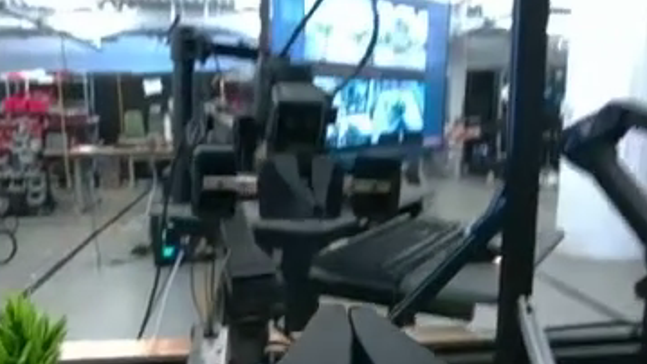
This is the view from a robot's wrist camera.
Of the two, the spot at pixel (628, 336) and the spot at pixel (96, 278), which is closest to the camera?
=> The spot at pixel (628, 336).
Tell me the distance from the viewpoint to the spot at pixel (276, 109). In feet, please.
=> 1.7 feet.
How far back from the lens is the spot at pixel (597, 4)? In feet, please.
=> 11.8 feet.
Is the gap between the camera and the spot at pixel (45, 276) smaller than 20 feet? Yes or no?
=> Yes.
Depth of the spot at pixel (633, 47) from the viewer? In feet, please.
=> 11.7 feet.
